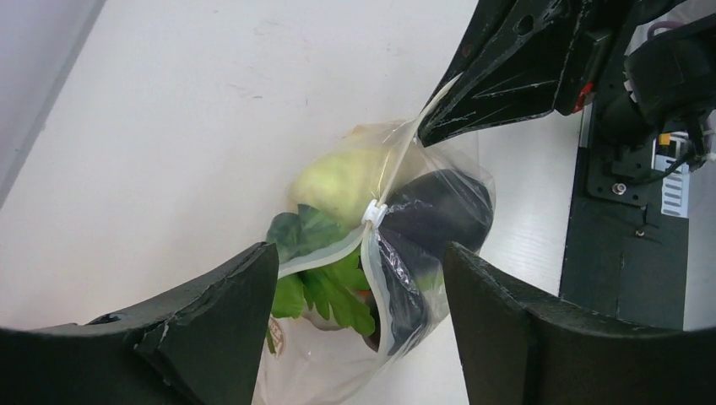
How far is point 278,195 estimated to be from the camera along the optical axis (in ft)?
1.471

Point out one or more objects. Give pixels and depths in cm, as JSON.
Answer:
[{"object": "white slider", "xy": [374, 213], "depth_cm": 20.1}, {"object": "dark eggplant", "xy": [447, 207], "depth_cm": 23.0}]

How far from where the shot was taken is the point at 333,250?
19.7 centimetres

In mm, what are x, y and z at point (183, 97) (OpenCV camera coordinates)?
(-243, -147, 493)

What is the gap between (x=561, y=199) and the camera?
0.430 m

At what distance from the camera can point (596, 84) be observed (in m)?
0.189

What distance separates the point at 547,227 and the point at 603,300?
3.85 inches

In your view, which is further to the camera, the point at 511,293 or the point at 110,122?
the point at 110,122

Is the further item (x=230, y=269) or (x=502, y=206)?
(x=502, y=206)

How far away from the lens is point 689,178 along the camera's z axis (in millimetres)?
426

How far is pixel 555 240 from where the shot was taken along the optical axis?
0.420 metres

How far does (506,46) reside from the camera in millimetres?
173

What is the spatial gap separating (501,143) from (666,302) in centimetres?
25.0

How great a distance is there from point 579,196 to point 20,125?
723 millimetres

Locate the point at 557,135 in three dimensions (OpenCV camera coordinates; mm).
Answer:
(240, -87, 450)

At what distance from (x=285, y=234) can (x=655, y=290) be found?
16.51 inches

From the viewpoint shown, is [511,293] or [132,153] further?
[132,153]

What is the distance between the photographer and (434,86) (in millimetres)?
474
